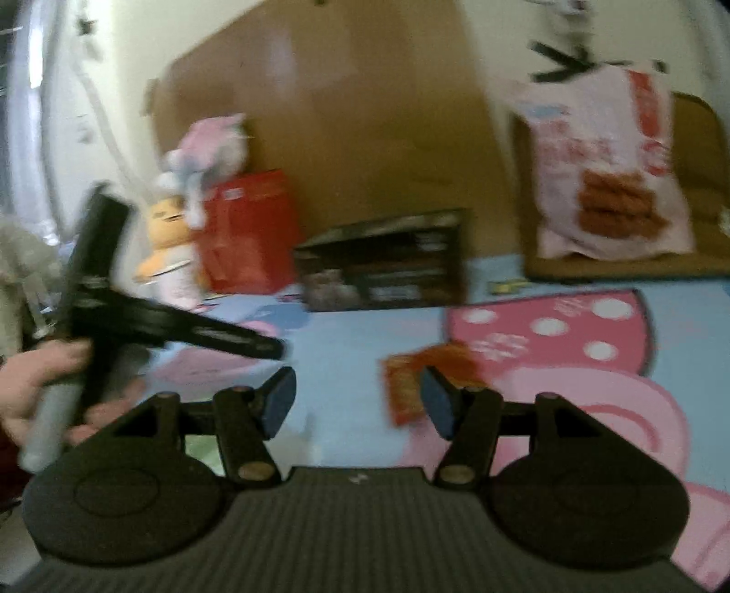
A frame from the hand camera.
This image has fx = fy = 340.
In this image, the depth of the spot at x=157, y=261 is roughly 61.7 centimeters.
In terms of distance to the camera, between the spot at x=647, y=246 and the spot at x=606, y=376 the larger belongs to the spot at x=647, y=246.
The camera's distance to the spot at x=359, y=253 comes out to 36.9 centimeters.
The spot at x=157, y=309 has a depth from the camera of 16.6 centimeters.
In camera coordinates, the spot at x=463, y=343 has a depth of 26.7 centimeters.
The spot at x=349, y=23 appears at a camera distance of 41.8 centimeters.
